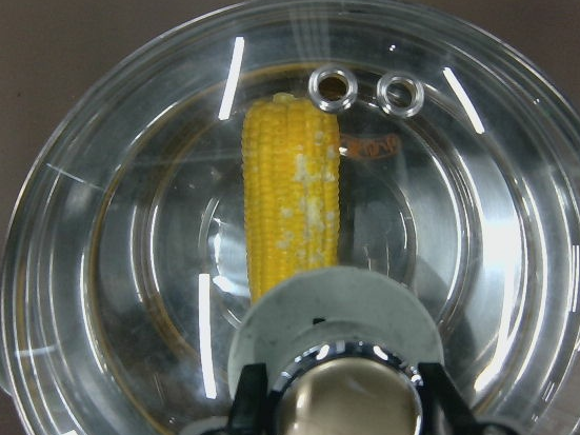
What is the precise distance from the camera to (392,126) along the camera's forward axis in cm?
25.1

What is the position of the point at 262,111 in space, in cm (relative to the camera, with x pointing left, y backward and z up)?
(1.3, -24.1, 5.2)

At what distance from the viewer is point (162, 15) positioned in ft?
1.039

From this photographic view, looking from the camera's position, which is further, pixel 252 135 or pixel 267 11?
pixel 252 135

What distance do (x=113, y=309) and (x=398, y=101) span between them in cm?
16.4

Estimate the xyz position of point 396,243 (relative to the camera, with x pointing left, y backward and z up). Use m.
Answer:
(-0.062, -0.286, -0.015)

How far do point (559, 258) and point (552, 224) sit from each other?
0.051 feet

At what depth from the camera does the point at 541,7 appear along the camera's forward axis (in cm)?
31.7

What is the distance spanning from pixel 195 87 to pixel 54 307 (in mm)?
107

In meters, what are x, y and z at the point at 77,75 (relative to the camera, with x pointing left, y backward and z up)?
(0.139, -0.323, 0.093)

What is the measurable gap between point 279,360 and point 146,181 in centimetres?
12.6

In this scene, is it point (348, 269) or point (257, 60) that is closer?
point (348, 269)

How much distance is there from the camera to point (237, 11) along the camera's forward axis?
0.191 metres

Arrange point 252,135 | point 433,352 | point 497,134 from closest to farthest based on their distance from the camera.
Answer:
point 433,352
point 497,134
point 252,135

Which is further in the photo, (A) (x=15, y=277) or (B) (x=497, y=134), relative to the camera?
(B) (x=497, y=134)

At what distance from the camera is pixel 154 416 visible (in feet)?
0.754

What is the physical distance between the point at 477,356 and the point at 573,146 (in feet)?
0.375

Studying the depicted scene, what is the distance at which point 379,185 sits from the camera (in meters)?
0.282

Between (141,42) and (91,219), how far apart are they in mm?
159

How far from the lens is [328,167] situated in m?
0.249

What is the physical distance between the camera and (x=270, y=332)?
15.5cm

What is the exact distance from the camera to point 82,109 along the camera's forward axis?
0.185 metres

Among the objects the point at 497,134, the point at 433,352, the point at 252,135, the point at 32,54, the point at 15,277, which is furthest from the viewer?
the point at 32,54
